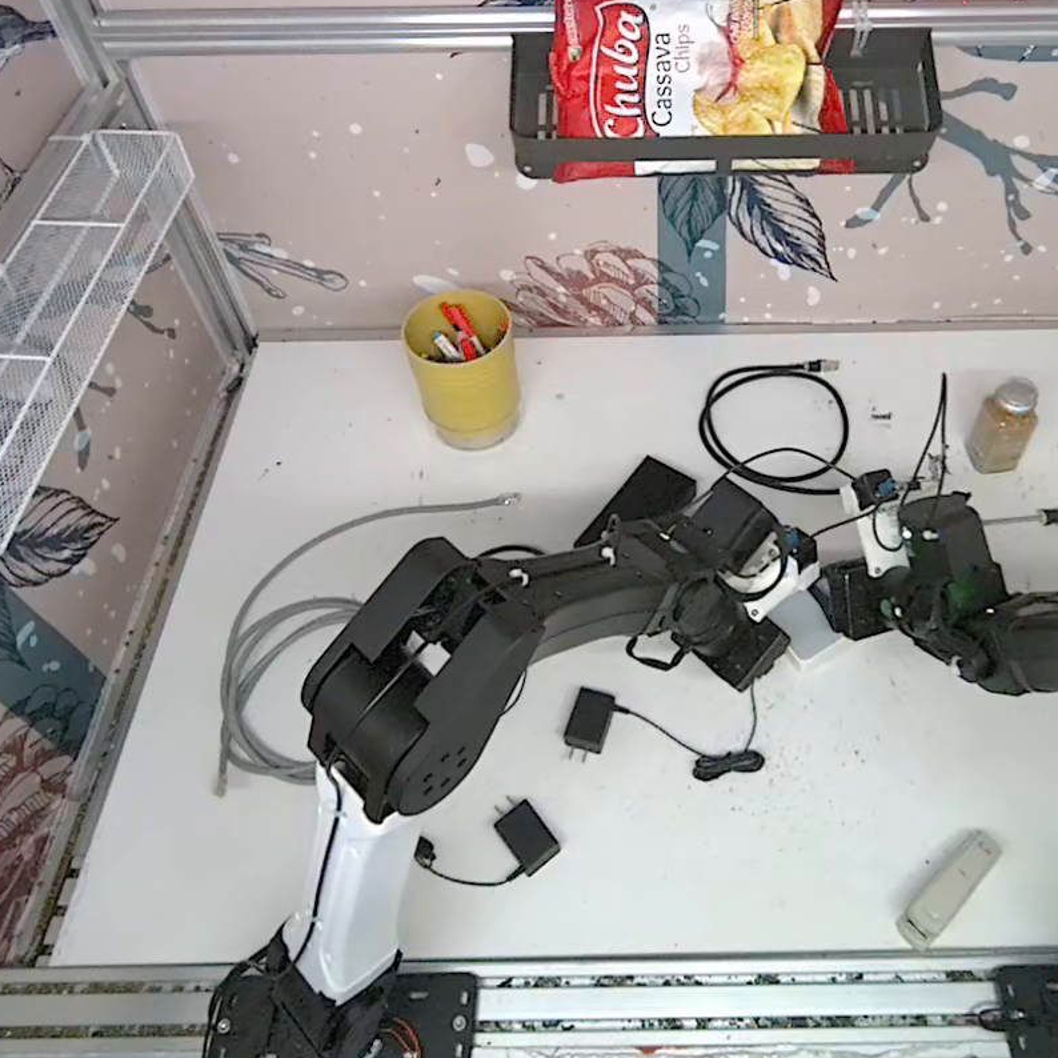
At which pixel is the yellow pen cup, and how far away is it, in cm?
(465, 347), 106.4 cm
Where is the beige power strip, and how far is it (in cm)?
(950, 889), 78.0 cm
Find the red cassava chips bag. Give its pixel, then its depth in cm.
(629, 61), 89.1 cm
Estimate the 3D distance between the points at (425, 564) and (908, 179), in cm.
79.7
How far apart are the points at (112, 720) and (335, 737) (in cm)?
57.1
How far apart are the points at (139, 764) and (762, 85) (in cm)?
84.5
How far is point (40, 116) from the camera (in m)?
0.916
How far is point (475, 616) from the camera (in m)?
0.564
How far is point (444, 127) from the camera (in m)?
1.056
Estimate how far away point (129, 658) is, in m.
1.010
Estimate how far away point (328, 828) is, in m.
0.560
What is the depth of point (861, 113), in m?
0.953
